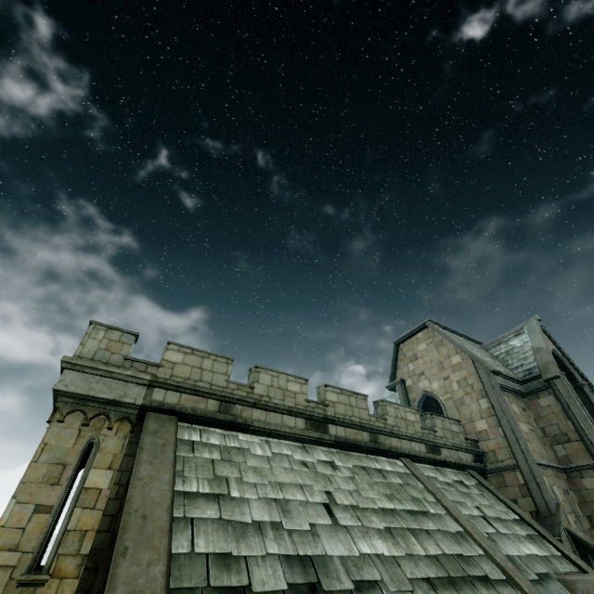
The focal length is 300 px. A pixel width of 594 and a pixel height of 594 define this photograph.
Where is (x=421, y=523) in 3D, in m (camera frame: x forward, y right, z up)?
(8.40, 3.53, -6.42)

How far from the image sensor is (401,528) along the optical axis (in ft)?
25.8

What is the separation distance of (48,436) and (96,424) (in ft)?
3.04

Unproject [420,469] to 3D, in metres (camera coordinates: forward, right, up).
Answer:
(11.66, 4.87, -6.76)

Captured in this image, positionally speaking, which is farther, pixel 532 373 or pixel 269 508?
pixel 532 373

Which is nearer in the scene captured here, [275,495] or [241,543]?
[241,543]

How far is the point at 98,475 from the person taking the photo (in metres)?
6.89

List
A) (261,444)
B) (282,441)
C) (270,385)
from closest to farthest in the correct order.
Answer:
(261,444)
(282,441)
(270,385)

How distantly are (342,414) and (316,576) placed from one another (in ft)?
19.3

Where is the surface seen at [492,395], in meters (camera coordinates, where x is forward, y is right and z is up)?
(14.54, 9.56, -4.84)

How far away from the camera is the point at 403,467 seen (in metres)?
11.2

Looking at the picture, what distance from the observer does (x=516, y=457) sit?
12.9 m

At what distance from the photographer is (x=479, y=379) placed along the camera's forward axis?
15.6 metres

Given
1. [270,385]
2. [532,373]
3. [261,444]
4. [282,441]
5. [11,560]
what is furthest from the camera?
[532,373]

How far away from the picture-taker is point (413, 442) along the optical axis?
486 inches

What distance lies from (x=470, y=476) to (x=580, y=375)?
10.0 m

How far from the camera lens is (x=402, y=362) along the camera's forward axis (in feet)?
67.4

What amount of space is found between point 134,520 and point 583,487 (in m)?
17.8

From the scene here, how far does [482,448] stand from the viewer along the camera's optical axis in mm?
14391

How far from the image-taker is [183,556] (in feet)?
16.4

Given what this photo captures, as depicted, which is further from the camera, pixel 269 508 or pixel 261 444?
pixel 261 444

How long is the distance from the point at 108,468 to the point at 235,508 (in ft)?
10.8

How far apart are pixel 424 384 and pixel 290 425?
1183cm
